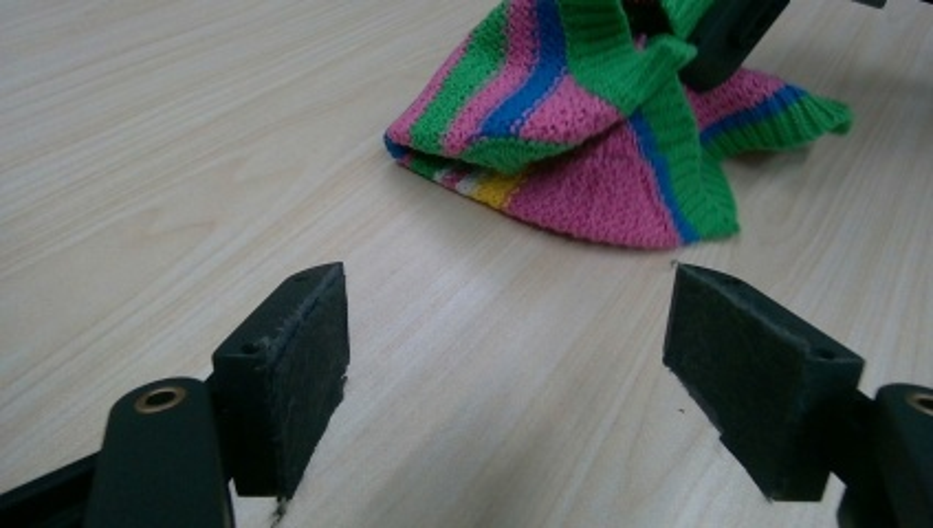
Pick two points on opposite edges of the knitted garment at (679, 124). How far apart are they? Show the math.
True span: about 20.0 cm
Opposite edges: (392, 124), (848, 124)
Apparent span = 848 - 392 = 456 px
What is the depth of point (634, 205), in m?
0.177
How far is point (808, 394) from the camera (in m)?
0.066
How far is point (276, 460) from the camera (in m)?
0.069
